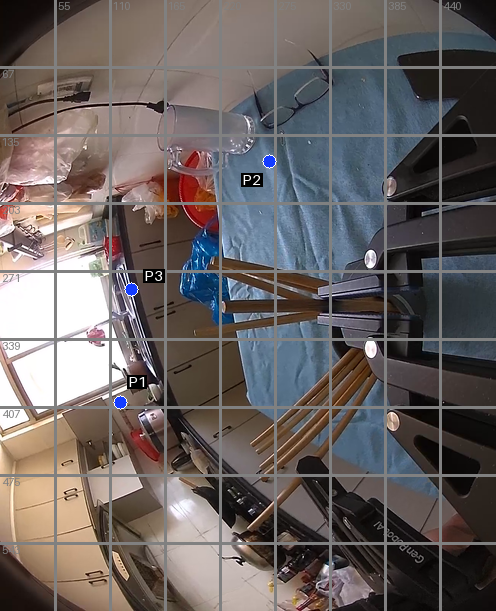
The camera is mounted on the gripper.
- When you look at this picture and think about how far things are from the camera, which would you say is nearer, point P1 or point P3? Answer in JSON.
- {"answer": "point P3"}
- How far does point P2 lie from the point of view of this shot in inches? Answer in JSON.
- {"answer_in": 12.5}
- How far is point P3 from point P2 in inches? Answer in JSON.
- {"answer_in": 43.7}
